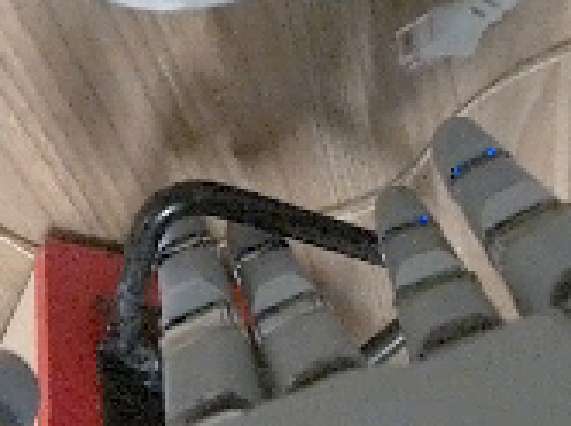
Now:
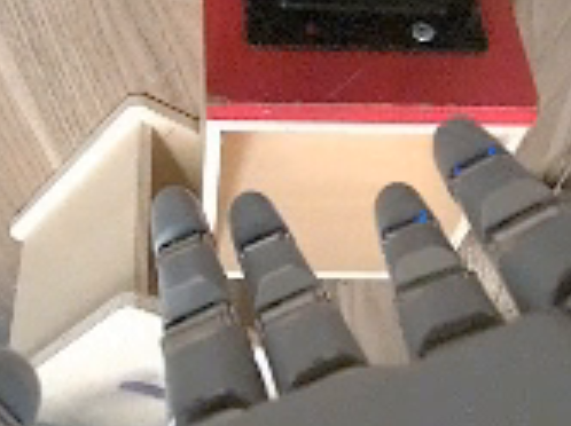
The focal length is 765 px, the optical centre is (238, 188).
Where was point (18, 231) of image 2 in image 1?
out of view
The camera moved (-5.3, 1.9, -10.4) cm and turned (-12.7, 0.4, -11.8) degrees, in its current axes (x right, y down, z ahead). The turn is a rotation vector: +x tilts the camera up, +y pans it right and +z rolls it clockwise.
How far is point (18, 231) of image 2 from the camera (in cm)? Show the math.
Match in image 1: out of view, so can't triangulate
Depth ~ 47.7 cm
